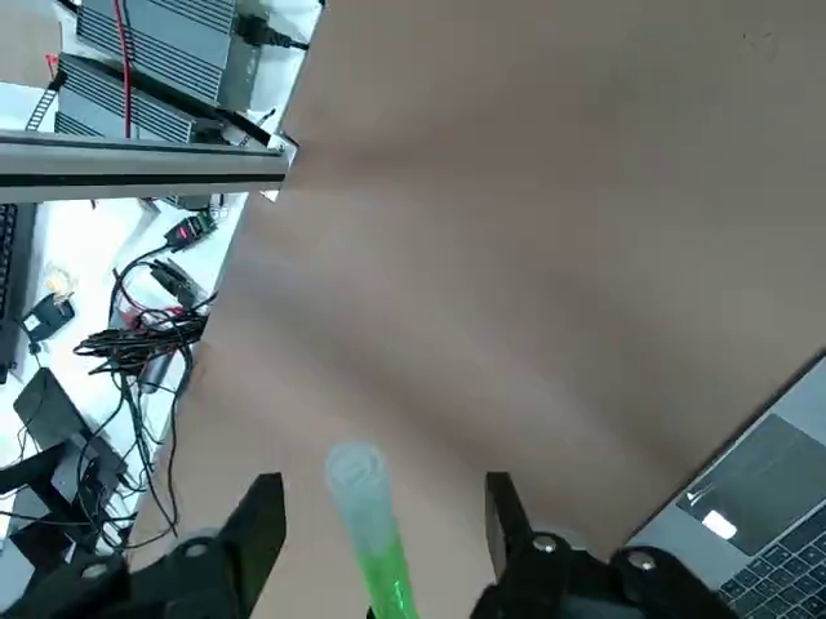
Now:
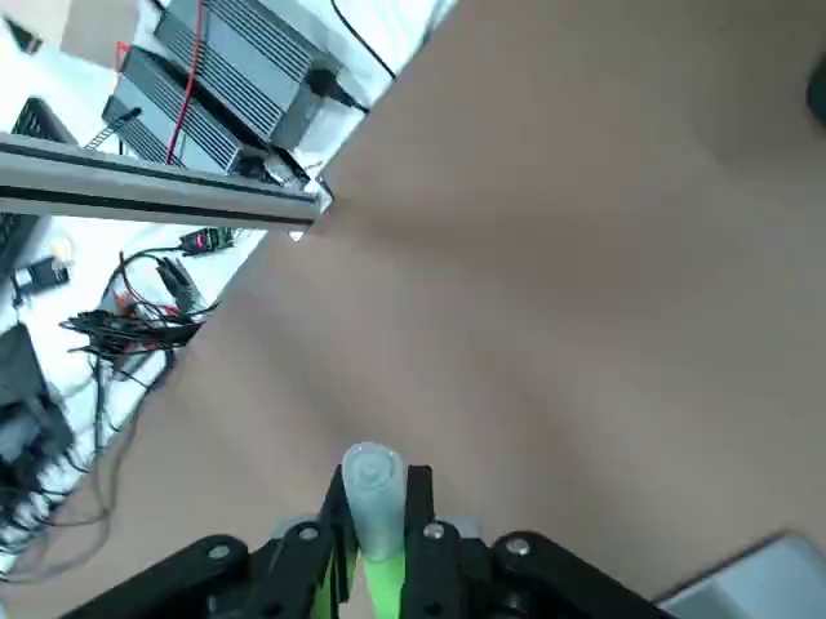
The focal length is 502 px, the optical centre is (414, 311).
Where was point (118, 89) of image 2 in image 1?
[62, 103]
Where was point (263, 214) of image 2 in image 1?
[231, 174]
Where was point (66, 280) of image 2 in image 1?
[72, 314]
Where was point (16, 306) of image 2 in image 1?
[34, 353]
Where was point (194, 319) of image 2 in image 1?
[200, 311]
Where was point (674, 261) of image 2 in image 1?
[652, 99]
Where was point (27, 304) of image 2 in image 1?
[44, 348]
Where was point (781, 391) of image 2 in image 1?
[795, 199]
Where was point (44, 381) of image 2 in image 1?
[80, 415]
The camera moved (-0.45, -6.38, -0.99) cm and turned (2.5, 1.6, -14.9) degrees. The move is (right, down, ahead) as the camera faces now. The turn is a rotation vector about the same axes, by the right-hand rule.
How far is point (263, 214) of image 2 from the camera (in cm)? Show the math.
In image 1: (231, 174)
Lens distortion: small
Without the rotation = (231, 174) rotated by (-2.5, -1.6, 14.9) degrees = (256, 152)
Parallax in y = 152 − 214 = -62 px
Pixels from centre = 152 − 311 = -159 px
Depth = (focal length × move down − pixels from centre × move ahead) ÷ parallax = (502 × (-6.38) − (-159) × (-0.99)) ÷ (-62) = (-3202.76 − 157.41) ÷ (-62) = -3360.17 ÷ (-62) = 54.2 cm
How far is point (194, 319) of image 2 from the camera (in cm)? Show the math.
In image 1: (200, 311)
Lens distortion: small
Without the rotation = (200, 311) rotated by (-2.5, -1.6, 14.9) degrees = (188, 275)
Parallax in y = 275 − 319 = -44 px
Pixels from centre = 275 − 311 = -36 px
Depth = (focal length × move down − pixels from centre × move ahead) ÷ parallax = (502 × (-6.38) − (-36) × (-0.99)) ÷ (-44) = (-3202.76 − 35.64) ÷ (-44) = -3238.4 ÷ (-44) = 73.6 cm
